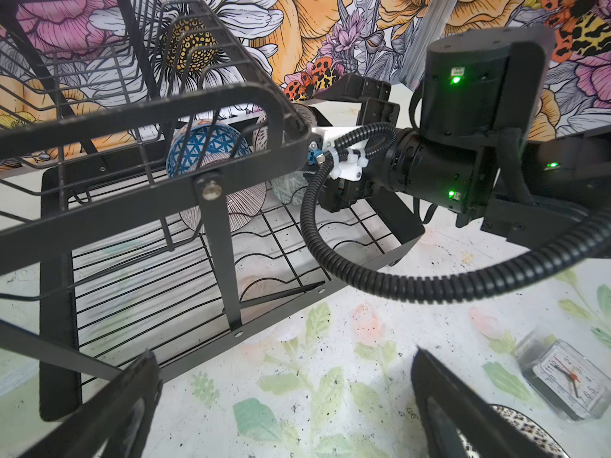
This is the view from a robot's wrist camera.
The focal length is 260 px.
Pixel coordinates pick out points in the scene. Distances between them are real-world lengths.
**How long would a straight line from the point at x=305, y=66 to the point at x=437, y=435 be?**
60.8 centimeters.

**Estimate the distance from the camera to the point at x=305, y=66.**
55.0 centimeters.

**Which object has the greater depth, the point at x=437, y=435 or the point at x=110, y=102?**
The point at x=110, y=102.

